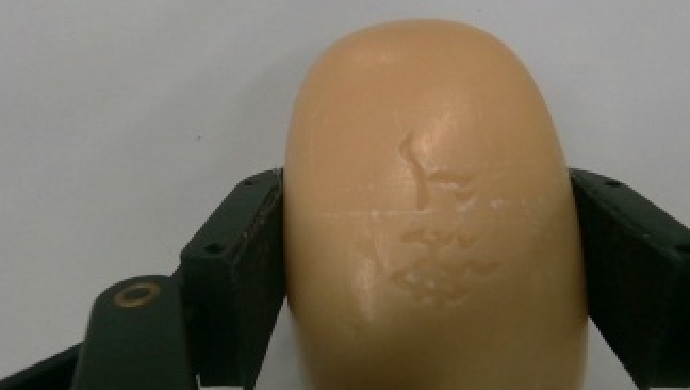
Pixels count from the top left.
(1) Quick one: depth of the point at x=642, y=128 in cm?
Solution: Roughly 12.6 cm.
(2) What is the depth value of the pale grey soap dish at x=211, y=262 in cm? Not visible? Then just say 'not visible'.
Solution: not visible
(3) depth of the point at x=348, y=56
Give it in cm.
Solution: Roughly 9.2 cm.
